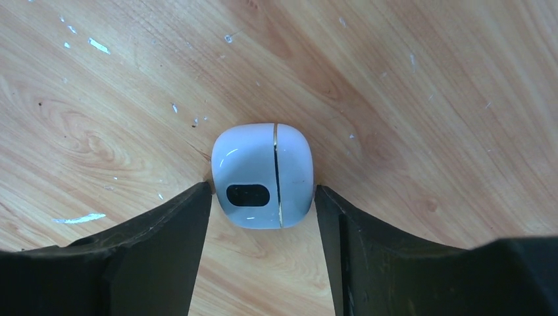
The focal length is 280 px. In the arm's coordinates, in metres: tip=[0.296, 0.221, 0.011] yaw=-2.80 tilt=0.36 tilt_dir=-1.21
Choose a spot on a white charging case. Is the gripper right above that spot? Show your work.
White charging case: at (262, 167)
Going straight down, the gripper lands at: (264, 190)
Offset right in the picture ~ 0.001 m
Offset up in the picture ~ 0.024 m
Picture right, in the arm's axes = (cos(yaw), sin(yaw)) = (cos(-2.80), sin(-2.80)) = (-0.942, -0.335)
Picture up, in the arm's axes = (-sin(yaw), cos(yaw)) = (0.335, -0.942)
Move = offset right * picture right + offset up * picture up = 0.001 * (-0.942, -0.335) + 0.024 * (0.335, -0.942) = (0.007, -0.023) m
New position = tip + move = (0.296, 0.221) + (0.007, -0.023) = (0.303, 0.198) m
Distance to move = sqrt(0.007**2 + (-0.023)**2) = 0.024 m
Lined up (within 0.02 m)? 0.024 >= 0.02, so no
